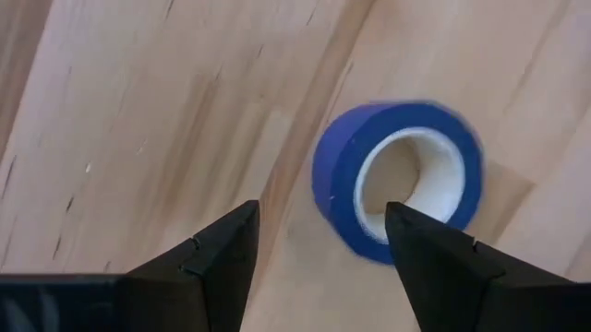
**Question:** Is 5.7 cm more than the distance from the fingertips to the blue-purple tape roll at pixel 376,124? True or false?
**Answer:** true

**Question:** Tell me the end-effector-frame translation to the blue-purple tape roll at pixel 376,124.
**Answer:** 1.7 cm to the right, then 3.5 cm up, then 0.6 cm forward

